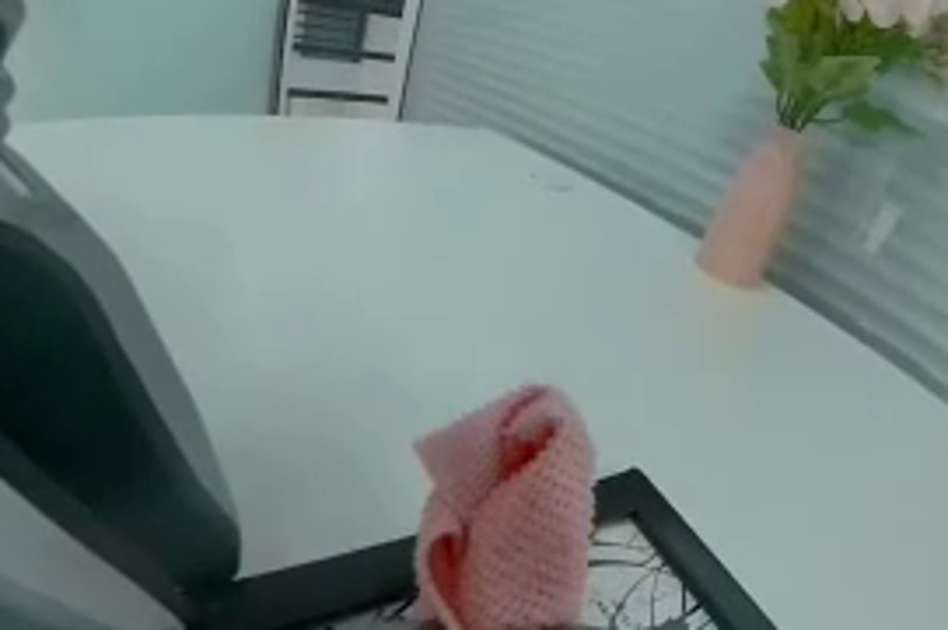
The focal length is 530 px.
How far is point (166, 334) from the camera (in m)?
0.201
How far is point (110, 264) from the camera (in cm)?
11.5
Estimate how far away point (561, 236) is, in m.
0.395
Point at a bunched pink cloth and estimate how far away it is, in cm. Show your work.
Location: (512, 512)
Endpoints: (421, 594), (585, 594)
Size in pixels = 585 - 421 = 164 px
Actual size ≈ 3.3 cm
Depth = focal length * actual size / size in pixels = 530 * 3.3 / 164 = 10.7 cm
